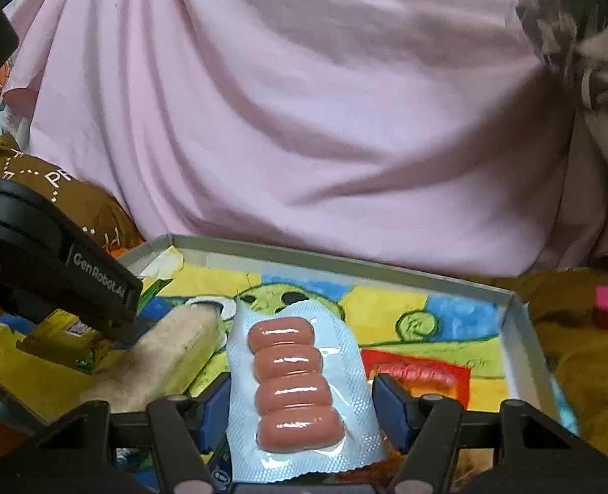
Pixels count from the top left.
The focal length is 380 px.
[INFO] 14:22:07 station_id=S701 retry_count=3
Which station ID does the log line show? S701
Could you figure out which of the beige bar @ [169, 354] and the point at [297, 373] is farther away? beige bar @ [169, 354]
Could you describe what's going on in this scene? A gripper with dark jaws is holding up a clear-fronted packet with four shiny brown pieces in it. Behind it is a shallow tray with a colourful cartoon design, holding a beige bar and some bright packets. A pink cloth hangs across the background.
what is distance of the yellow packet @ [47, 338] to the camera
In cm, please. Number only. 17.0
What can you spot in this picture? Gripper jaws, a packet of brown sausage-like pieces, a beige bar, red and yellow packets, a cartoon-patterned tray, pink cloth
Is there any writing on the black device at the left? Yes, it has pale lettering printed on its side.
